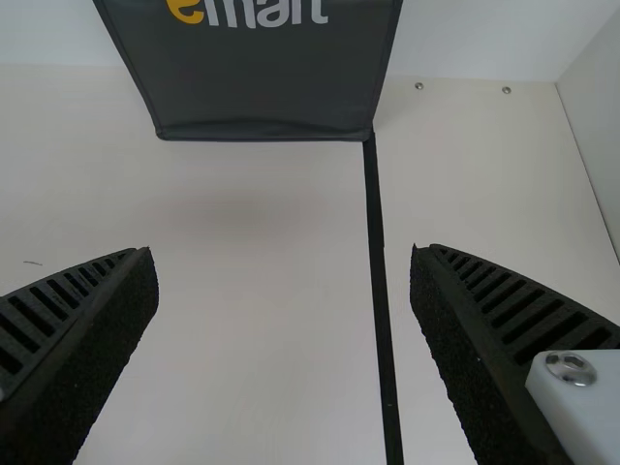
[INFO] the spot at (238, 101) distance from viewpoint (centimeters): 45.9
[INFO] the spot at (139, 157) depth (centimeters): 51.2
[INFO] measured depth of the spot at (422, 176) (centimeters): 52.0
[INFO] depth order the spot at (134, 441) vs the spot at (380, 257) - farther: spot at (380, 257)
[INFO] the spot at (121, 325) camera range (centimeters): 9.3
